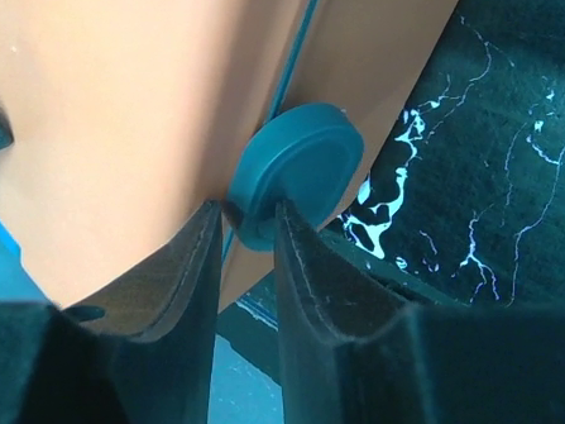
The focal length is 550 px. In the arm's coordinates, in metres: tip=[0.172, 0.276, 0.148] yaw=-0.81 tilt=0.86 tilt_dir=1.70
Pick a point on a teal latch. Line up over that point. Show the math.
Teal latch: pixel (301, 157)
Where the gripper would land: (245, 208)
Gap right in the picture ≈ 0.011 m
Gap up in the picture ≈ 0.016 m
Picture right, in the arm's axes = (cos(yaw), sin(yaw)) = (cos(-0.81), sin(-0.81)) = (0.689, -0.724)
Picture up, in the arm's axes = (-sin(yaw), cos(yaw)) = (0.724, 0.689)
Move = gap right × picture right + gap up × picture up = 0.011 × (0.689, -0.724) + 0.016 × (0.724, 0.689) = (0.019, 0.003) m
Goal = tip + move = (0.172, 0.276) + (0.019, 0.003) = (0.191, 0.279) m
Length of the move = √(0.019² + 0.003²) = 0.019 m
Lined up to begin with (within 0.02 m)? 0.019 < 0.02, so yes
